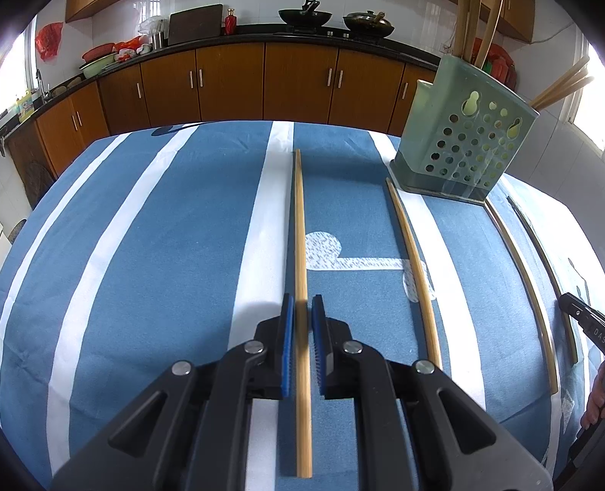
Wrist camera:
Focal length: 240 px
Question: How far does the camera sit from the spot at pixel [273, 347]? Use a full sentence.
Answer: Relative to the camera, the spot at pixel [273, 347] sits at a depth of 7.8 cm.

Question: How far does the camera sit from the spot at pixel [399, 127]? Use a full sentence.
Answer: Relative to the camera, the spot at pixel [399, 127] sits at a depth of 123.1 cm.

Question: How far does the camera sit from the spot at pixel [397, 102]? Use a full sentence.
Answer: Relative to the camera, the spot at pixel [397, 102] sits at a depth of 110.2 cm.

Question: How far does the camera sit from the spot at pixel [243, 143]? Use a full sentence.
Answer: Relative to the camera, the spot at pixel [243, 143] sits at a depth of 24.3 cm.

Question: How far does the camera sit from the spot at pixel [192, 112]? Use a full sentence.
Answer: Relative to the camera, the spot at pixel [192, 112] sits at a depth of 111.7 cm.

Question: How far does the camera sit from the spot at pixel [312, 146]? Use a full sentence.
Answer: Relative to the camera, the spot at pixel [312, 146] sits at a depth of 25.0 cm.

Question: Depth reading at the spot at pixel [309, 369]? Use a full sentence.
Answer: The spot at pixel [309, 369] lies at roughly 10.5 cm from the camera.

